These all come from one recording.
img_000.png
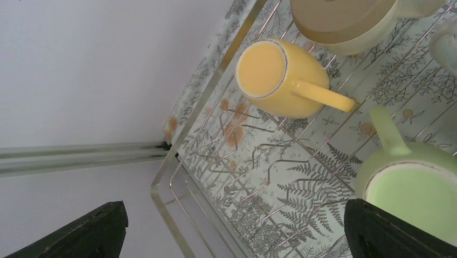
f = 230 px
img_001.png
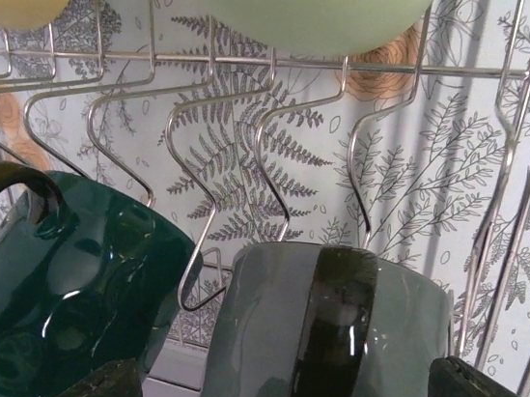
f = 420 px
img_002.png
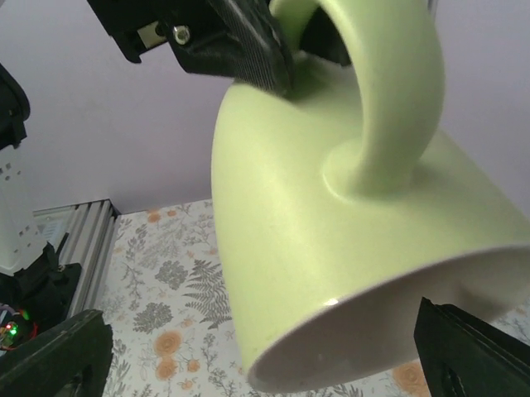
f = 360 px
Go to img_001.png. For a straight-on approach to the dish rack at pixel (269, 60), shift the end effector 0.006 meters left and 0.061 meters up.
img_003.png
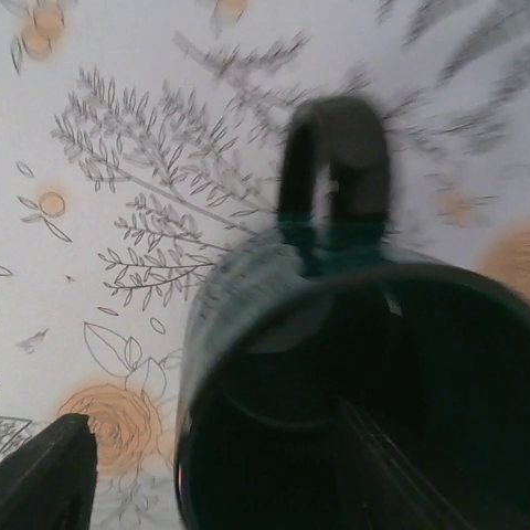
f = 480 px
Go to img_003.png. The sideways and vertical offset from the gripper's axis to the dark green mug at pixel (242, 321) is 0.003 meters right and 0.023 meters up.
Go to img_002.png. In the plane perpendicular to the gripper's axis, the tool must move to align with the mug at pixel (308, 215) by 0.008 meters right and 0.036 meters up.
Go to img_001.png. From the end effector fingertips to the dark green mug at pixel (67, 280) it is 0.099 meters.
